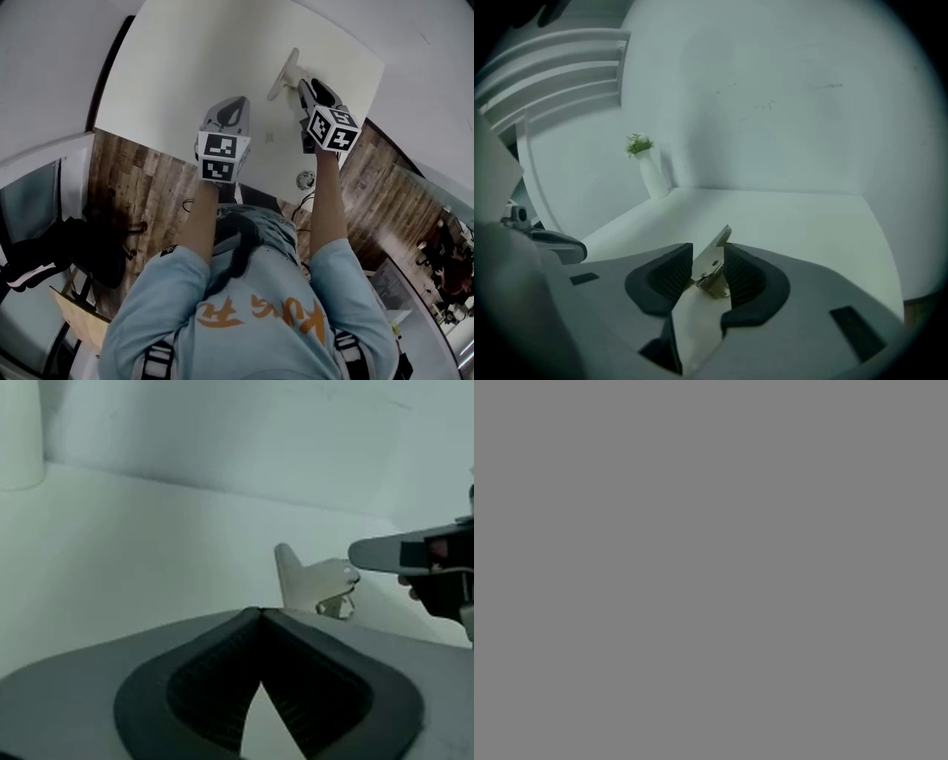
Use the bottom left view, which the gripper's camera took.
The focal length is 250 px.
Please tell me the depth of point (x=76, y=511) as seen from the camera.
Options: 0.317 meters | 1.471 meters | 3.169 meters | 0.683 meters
0.317 meters
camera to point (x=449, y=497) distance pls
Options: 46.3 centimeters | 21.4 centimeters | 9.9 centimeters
46.3 centimeters
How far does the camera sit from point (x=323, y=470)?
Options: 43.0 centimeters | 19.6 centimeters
43.0 centimeters
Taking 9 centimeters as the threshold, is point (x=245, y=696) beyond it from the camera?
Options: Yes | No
Yes
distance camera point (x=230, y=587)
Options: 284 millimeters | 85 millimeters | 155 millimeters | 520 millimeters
284 millimeters
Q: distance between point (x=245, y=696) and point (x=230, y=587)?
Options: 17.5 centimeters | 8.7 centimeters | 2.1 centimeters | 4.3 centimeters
17.5 centimeters
